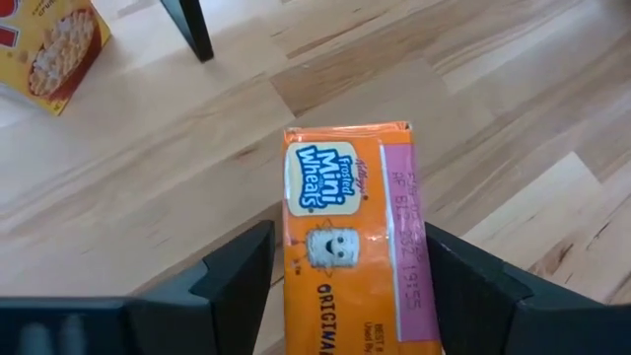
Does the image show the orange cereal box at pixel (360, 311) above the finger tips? No.
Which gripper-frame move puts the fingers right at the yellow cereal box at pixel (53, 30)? Left 16.3 cm, up 7.5 cm, forward 10.5 cm.
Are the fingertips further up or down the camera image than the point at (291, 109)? Down.
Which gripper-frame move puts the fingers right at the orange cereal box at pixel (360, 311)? Right 0.1 cm, down 0.6 cm, back 2.9 cm.
